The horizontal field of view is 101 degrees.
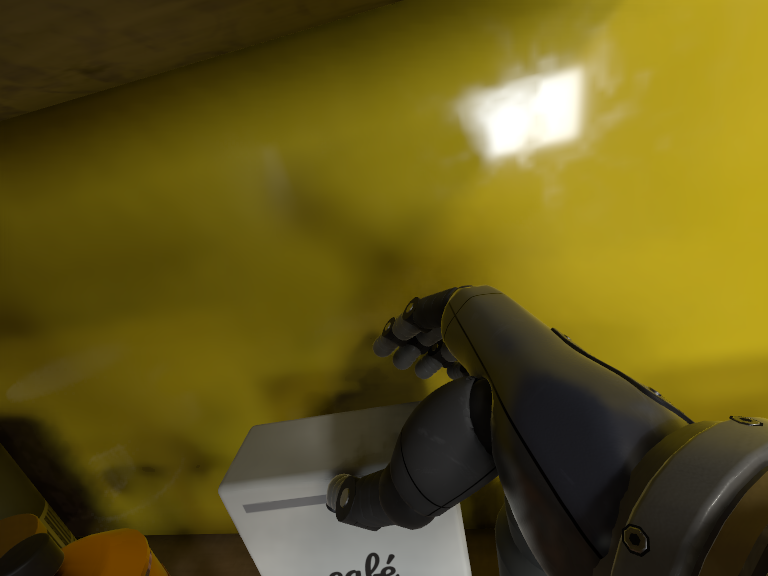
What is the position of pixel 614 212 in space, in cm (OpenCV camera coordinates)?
(14.7, -4.8, 20.4)

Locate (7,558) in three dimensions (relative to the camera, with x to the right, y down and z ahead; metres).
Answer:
(-0.211, 0.151, 0.178)

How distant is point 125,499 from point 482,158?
1.678 feet

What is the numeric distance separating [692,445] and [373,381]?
0.23 meters

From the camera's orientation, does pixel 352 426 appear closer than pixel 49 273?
Yes

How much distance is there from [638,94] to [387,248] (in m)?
0.17

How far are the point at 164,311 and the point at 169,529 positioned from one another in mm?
298

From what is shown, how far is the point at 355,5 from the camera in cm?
17.0

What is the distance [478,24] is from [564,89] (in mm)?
61

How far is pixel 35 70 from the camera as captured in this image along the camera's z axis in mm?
168

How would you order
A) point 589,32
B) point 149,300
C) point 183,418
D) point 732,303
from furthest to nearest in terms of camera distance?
1. point 183,418
2. point 149,300
3. point 732,303
4. point 589,32

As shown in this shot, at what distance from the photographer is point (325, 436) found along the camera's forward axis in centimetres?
19.3

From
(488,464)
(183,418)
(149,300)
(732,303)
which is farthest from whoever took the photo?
(183,418)

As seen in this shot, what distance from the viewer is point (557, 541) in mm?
62

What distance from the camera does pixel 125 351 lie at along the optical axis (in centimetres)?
28.7

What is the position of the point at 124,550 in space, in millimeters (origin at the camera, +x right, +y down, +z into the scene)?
(-170, 172, 210)

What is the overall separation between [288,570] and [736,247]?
34.5cm

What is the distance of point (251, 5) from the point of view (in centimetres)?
15.1

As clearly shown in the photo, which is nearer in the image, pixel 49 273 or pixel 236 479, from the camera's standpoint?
pixel 236 479

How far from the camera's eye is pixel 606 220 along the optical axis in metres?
0.21

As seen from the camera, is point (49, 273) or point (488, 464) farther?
point (49, 273)

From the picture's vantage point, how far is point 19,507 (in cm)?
30.1

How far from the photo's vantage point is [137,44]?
0.536 ft
